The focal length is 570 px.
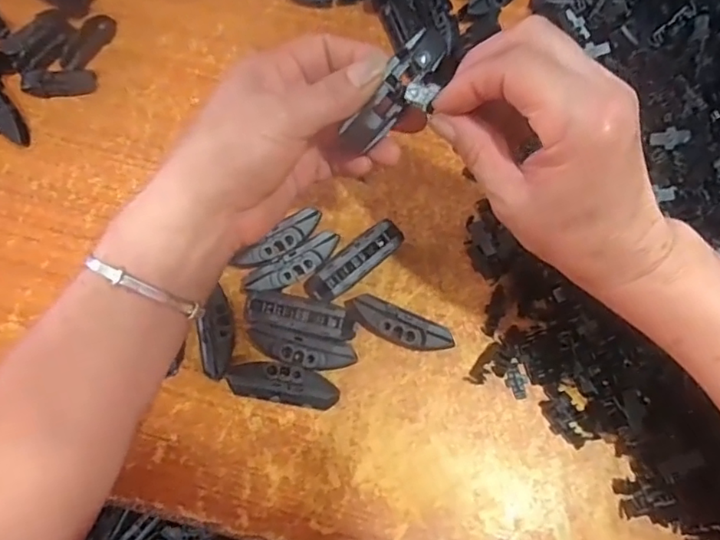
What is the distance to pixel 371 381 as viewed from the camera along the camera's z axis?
0.38 meters

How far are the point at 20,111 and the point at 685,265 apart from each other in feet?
1.49

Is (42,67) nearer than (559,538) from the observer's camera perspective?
No

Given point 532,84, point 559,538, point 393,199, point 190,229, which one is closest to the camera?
point 532,84

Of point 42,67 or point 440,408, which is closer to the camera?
point 440,408

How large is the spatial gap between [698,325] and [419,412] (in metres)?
0.18

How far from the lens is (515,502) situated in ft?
1.17

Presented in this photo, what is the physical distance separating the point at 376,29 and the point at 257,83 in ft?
0.70

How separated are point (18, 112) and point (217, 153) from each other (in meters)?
0.26

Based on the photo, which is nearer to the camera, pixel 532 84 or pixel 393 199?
pixel 532 84

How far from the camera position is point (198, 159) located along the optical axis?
0.861 ft

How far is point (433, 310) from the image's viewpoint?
0.39m

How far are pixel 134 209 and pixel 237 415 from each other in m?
0.16

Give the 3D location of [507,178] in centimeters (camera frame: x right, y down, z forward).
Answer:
(6.8, -4.2, 26.2)

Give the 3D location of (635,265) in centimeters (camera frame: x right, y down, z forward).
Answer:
(12.2, -0.2, 25.3)

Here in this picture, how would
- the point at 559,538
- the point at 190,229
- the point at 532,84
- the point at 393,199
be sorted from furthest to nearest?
the point at 393,199
the point at 559,538
the point at 190,229
the point at 532,84

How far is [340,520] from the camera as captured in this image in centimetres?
35.1

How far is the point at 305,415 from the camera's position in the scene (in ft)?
1.21

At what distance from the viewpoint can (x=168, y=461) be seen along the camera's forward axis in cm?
35.8

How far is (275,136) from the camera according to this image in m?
0.27

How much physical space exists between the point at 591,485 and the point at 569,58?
261 mm

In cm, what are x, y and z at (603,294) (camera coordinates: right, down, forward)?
(11.4, 1.2, 26.7)

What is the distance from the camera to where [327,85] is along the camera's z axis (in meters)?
0.28
